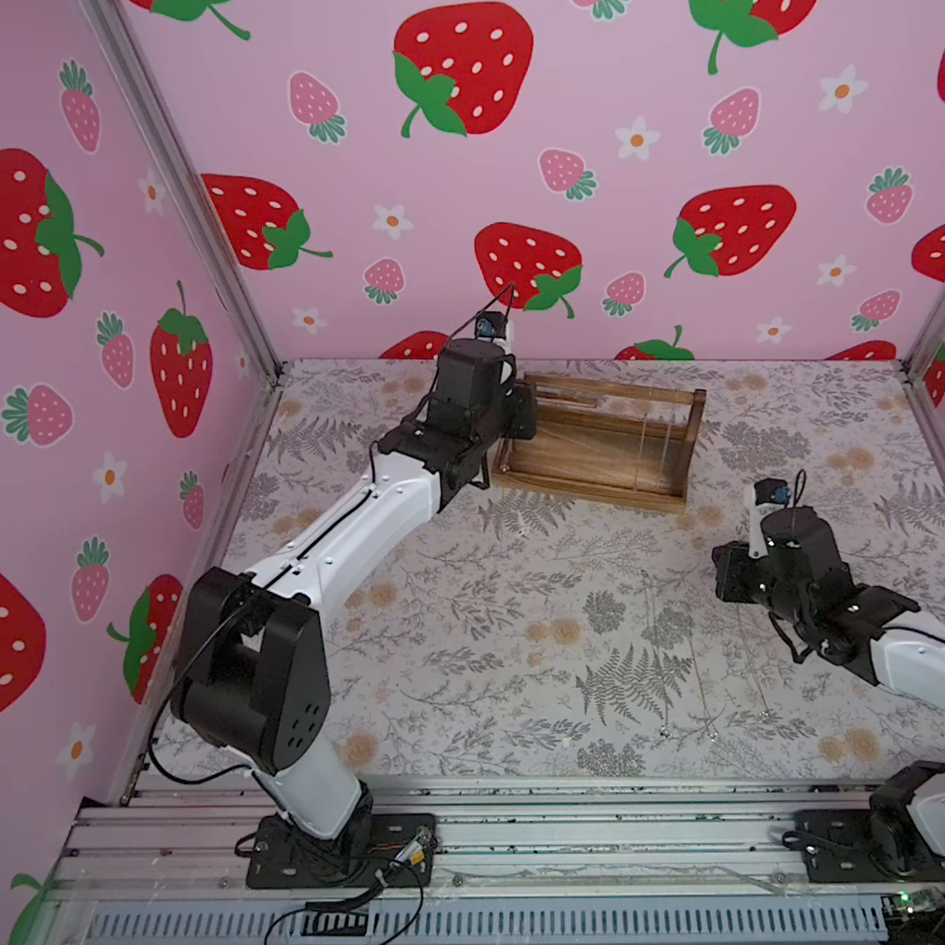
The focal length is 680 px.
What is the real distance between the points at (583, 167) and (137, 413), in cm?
72.1
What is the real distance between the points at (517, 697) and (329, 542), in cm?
45.1
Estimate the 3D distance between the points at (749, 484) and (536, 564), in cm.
36.4
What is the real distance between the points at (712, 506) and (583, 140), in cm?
57.3
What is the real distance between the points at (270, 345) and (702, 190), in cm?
79.7
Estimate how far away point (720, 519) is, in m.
1.04
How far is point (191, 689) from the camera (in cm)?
47.5
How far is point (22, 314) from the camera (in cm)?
70.0
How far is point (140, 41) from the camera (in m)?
0.84
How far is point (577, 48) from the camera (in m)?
0.87
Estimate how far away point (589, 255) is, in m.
1.10
